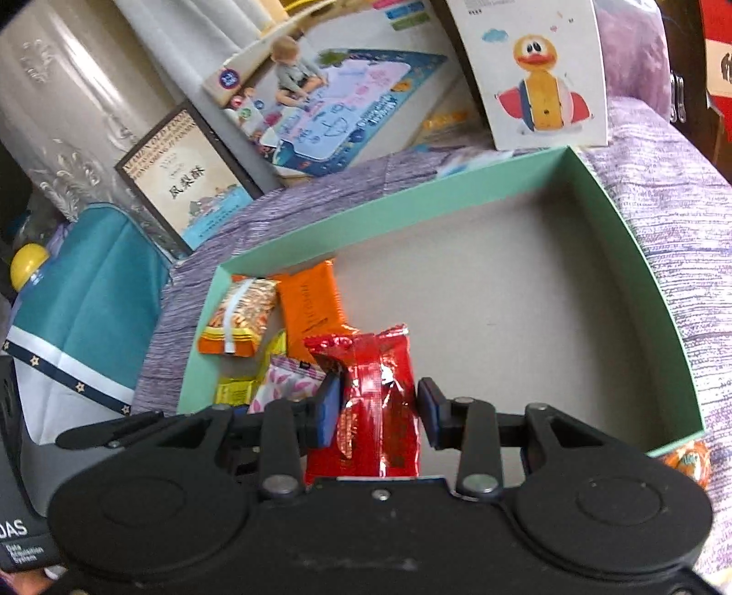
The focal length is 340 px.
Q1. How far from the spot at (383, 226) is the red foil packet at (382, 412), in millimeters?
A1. Estimated: 214 mm.

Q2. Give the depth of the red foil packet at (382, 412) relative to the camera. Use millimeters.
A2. The camera is 129 mm from the red foil packet at (382, 412).

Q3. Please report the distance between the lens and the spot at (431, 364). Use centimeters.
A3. I'd say 24.4 cm.

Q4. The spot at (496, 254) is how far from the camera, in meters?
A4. It's 0.268 m away.

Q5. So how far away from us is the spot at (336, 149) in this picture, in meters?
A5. Looks like 0.434 m.

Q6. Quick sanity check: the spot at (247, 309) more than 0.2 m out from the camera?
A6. Yes

